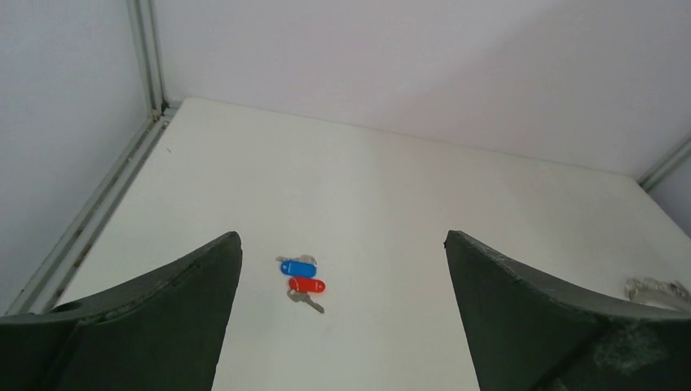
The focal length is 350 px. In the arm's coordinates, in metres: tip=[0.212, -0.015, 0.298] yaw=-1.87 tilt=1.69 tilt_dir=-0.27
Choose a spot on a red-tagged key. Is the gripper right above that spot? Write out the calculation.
Red-tagged key: pixel (303, 284)
Spot straight below the gripper: below the image
Gap right in the image ≈ 0.005 m
Gap up in the image ≈ 0.160 m
Image right, in the arm's axes = (cos(yaw), sin(yaw)) = (cos(-1.87), sin(-1.87)) = (-0.295, -0.956)
Image up, in the arm's axes = (-sin(yaw), cos(yaw)) = (0.956, -0.295)
Move = gap right * image right + gap up * image up = 0.005 * (-0.295, -0.956) + 0.160 * (0.956, -0.295) = (0.151, -0.052) m
Target = tip + move = (0.212, -0.015) + (0.151, -0.052) = (0.363, -0.067) m
Distance to move = sqrt(0.151^2 + (-0.052)^2) = 0.160 m
Lined up (within 0.02 m)? 0.160 >= 0.02, so no
